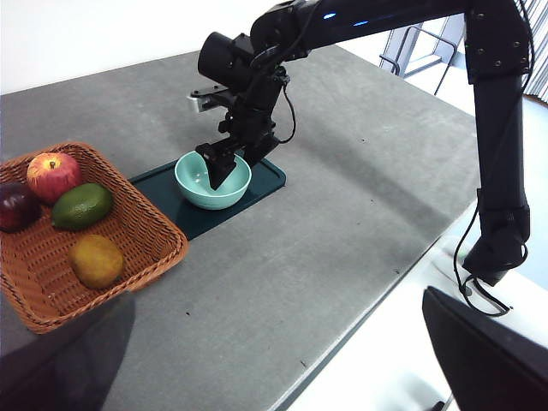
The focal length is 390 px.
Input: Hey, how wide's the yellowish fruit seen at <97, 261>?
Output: Probably around 6.8 centimeters.
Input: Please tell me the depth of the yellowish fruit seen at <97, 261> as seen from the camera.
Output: Its depth is about 47.3 centimeters.
